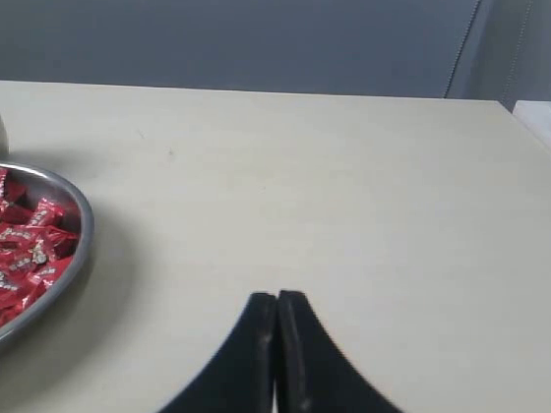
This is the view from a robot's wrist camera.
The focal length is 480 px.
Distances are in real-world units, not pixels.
how far apart point [8, 279] and point [63, 260]
Reply in plain English.
Straight line: 39 mm.
how far apart point [250, 186] and point [233, 79]
Reply in plain English.
Straight line: 545 mm.
how far apart point [225, 140] and point [371, 47]
Reply in plain English.
Straight line: 527 mm.
So how far away from us is point [63, 260] in this picture? Reply in plain English.
Maybe 354 mm.
